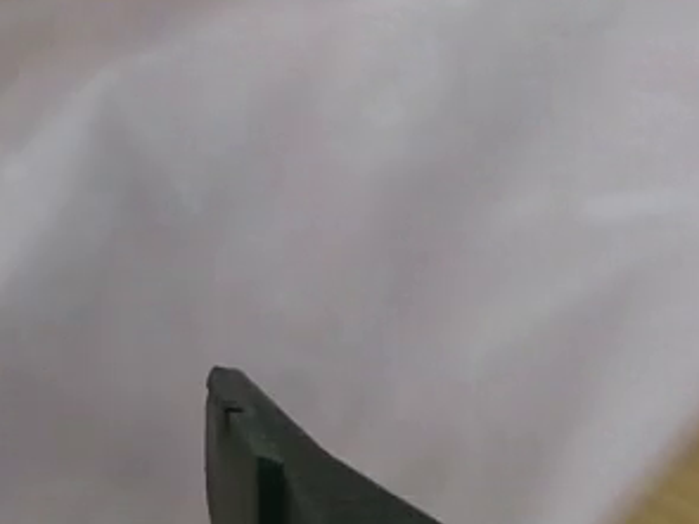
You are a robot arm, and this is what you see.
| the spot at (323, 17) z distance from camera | 8 in |
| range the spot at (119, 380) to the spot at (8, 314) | 1 in |
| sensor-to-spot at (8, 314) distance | 7 in |
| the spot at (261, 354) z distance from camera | 8 in |
